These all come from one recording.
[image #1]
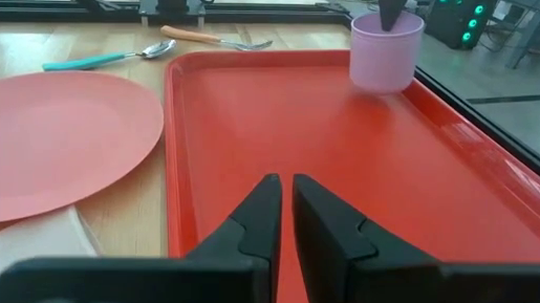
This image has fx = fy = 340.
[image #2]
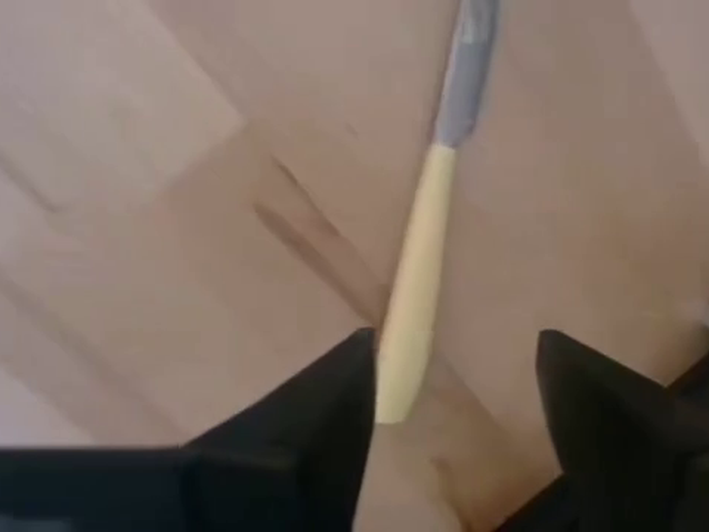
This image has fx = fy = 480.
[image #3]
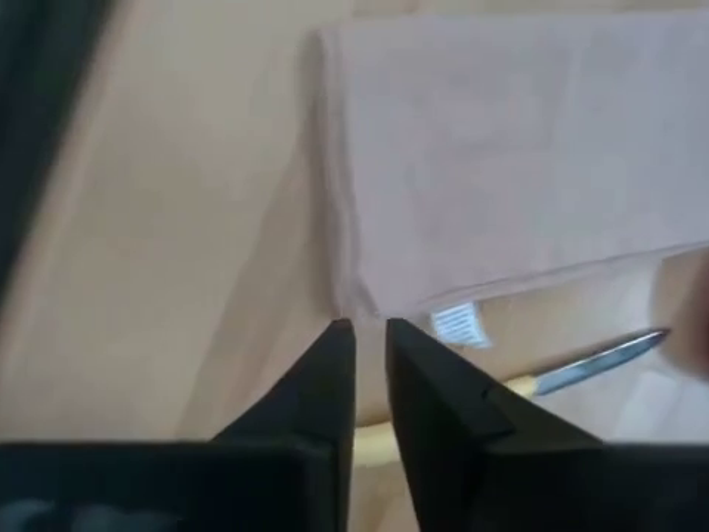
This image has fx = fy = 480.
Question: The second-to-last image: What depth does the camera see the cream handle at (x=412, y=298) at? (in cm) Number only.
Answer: 19.3

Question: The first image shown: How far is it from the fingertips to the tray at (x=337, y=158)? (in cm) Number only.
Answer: 26.1

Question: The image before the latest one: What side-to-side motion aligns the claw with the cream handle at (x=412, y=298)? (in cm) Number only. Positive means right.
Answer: -1.2

